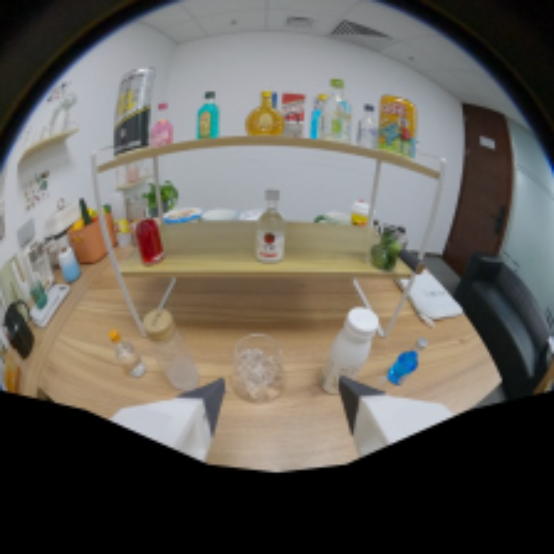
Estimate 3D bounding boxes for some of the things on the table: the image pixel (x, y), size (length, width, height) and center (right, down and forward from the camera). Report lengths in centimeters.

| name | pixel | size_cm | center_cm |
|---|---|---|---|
| glass jar with lid | [171, 354] | [4.5, 3.5, 14.4] | [-13.6, 11.3, 25.5] |
| white bottle | [349, 352] | [4.8, 3.6, 15.2] | [8.9, 11.4, 26.5] |
| glass of ice cubes | [258, 377] | [7.6, 7.3, 7.5] | [-3.1, 13.7, 29.1] |
| small bottle with orange cap | [127, 354] | [3.9, 2.5, 9.7] | [-23.8, 12.7, 26.7] |
| small blue bottle | [406, 362] | [3.9, 2.7, 9.8] | [20.8, 14.0, 28.4] |

